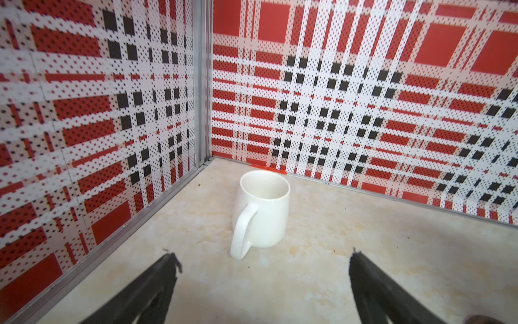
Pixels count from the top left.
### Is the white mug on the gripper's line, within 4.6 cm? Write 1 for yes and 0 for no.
0

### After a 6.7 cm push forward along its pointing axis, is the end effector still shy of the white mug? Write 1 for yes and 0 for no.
1

